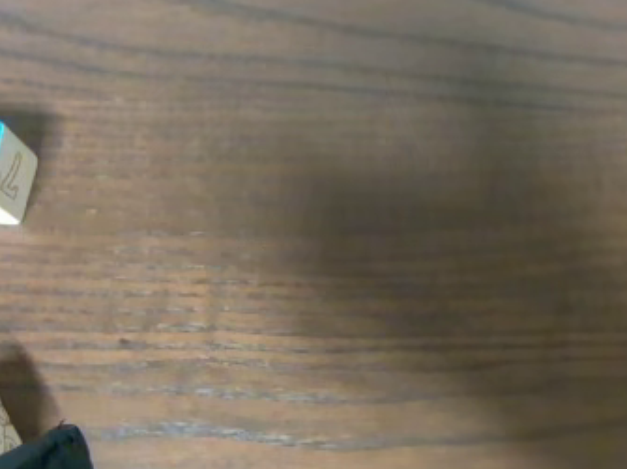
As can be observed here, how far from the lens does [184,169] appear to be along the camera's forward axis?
26.1cm

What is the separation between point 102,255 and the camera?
0.250 meters

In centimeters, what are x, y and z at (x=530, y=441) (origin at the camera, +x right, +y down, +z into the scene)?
(8.4, 8.0, 22.4)

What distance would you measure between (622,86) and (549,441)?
0.547ft

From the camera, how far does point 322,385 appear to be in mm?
232

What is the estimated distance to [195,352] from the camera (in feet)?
0.778

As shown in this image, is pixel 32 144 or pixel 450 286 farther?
pixel 32 144

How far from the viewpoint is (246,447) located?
0.226 meters

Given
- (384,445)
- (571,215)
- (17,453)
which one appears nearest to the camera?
(17,453)

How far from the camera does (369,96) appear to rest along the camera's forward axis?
0.271 metres

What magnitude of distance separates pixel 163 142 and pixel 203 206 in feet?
0.109

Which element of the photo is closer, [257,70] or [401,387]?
[401,387]

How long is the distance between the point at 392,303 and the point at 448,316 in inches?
0.92

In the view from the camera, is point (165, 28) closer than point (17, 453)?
No

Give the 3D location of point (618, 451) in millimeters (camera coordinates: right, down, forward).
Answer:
(119, 85, 222)

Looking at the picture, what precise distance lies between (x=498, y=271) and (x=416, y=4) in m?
0.134

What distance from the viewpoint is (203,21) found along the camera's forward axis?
28.4 centimetres

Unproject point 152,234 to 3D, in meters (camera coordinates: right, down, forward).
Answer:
(-0.063, 0.000, 0.252)

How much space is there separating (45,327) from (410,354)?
0.459ft

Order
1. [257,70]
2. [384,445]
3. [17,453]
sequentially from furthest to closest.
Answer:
[257,70], [384,445], [17,453]

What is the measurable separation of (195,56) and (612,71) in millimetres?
193

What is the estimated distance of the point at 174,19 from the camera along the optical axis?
284 millimetres

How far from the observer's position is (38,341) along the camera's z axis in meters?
0.239
